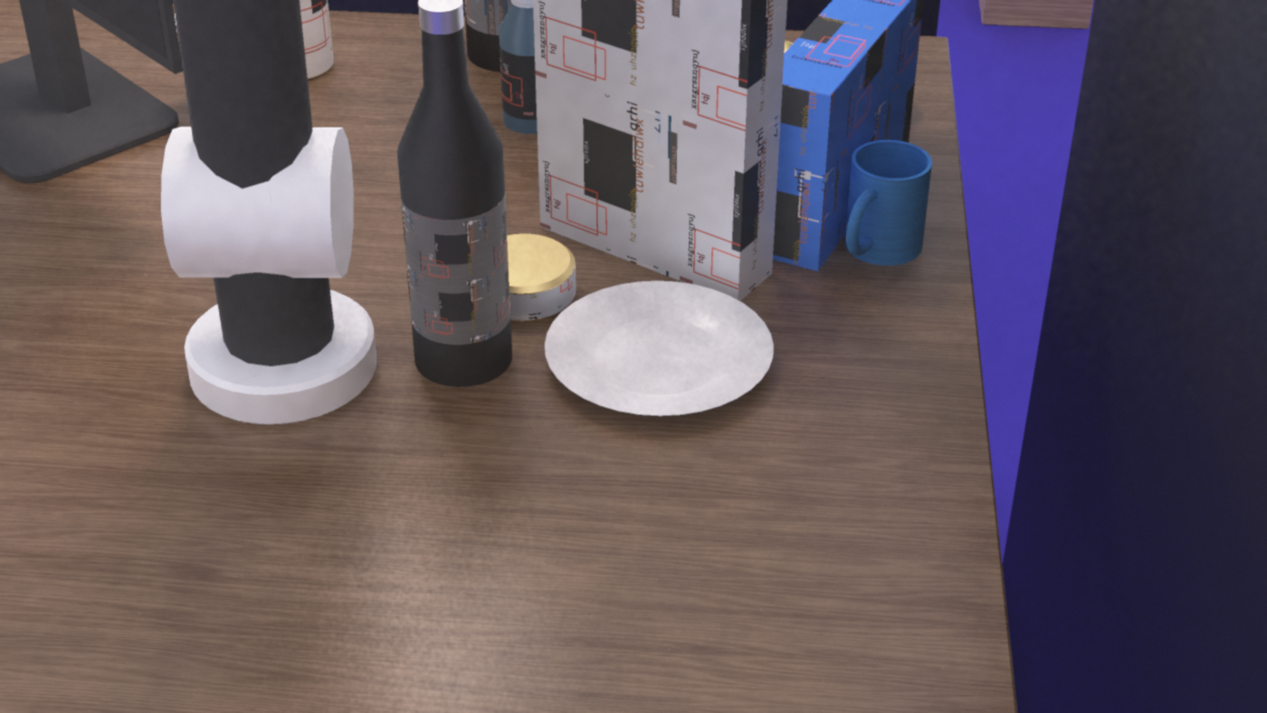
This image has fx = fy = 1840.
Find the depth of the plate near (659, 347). 1.44m.
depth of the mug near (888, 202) 1.50m.
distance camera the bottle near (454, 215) 1.31m.
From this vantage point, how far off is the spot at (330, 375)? 1.36m.
